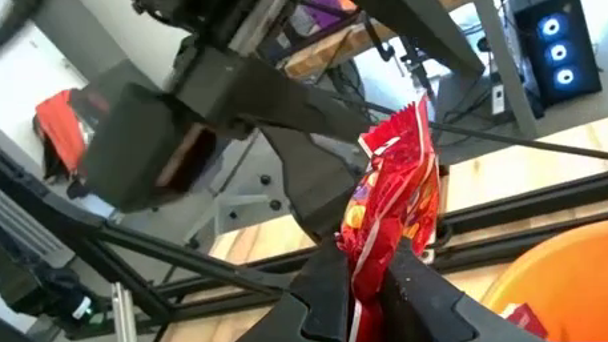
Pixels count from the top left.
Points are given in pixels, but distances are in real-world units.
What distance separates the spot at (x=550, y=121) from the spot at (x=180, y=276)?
roughly 1769mm
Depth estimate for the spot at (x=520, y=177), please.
roughly 500mm
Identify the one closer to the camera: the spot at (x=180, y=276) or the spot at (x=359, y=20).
the spot at (x=180, y=276)
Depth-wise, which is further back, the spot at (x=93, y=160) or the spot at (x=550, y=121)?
the spot at (x=550, y=121)
